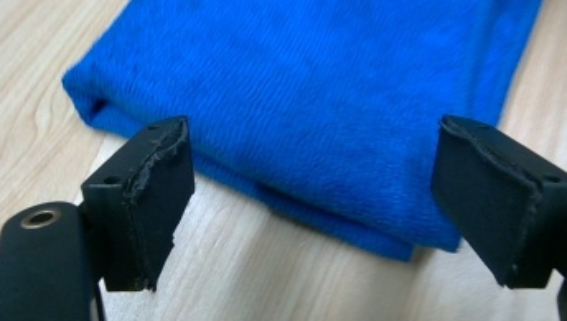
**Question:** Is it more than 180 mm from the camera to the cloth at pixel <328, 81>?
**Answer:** no

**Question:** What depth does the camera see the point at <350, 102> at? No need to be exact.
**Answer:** From the lens, the point at <350, 102> is about 13 cm away.

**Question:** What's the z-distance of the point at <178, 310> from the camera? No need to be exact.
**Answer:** Relative to the camera, the point at <178, 310> sits at a depth of 12 cm.

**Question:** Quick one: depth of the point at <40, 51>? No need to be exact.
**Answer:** In this image, the depth of the point at <40, 51> is roughly 18 cm.

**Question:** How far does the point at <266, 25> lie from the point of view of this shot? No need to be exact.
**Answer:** Along the camera's viewing axis, the point at <266, 25> is 15 cm out.

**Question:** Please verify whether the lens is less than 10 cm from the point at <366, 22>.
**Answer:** no

